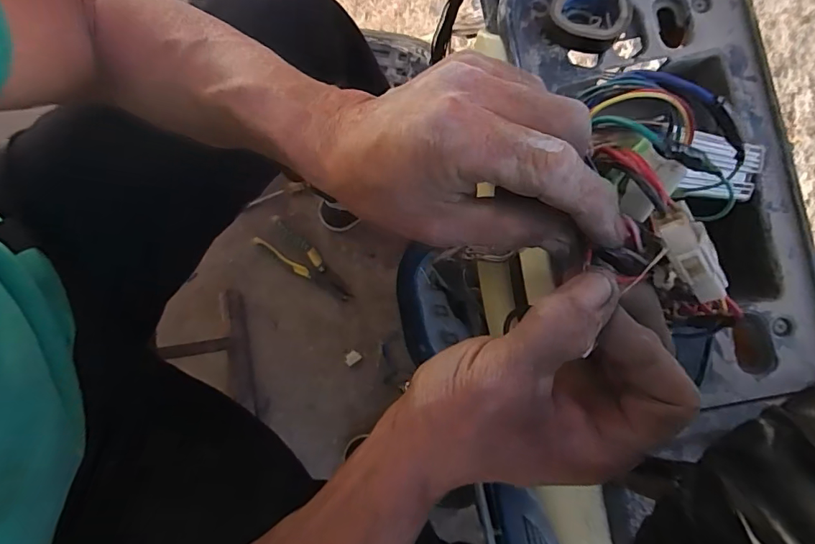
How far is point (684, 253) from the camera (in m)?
0.185
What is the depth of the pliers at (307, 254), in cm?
83.7
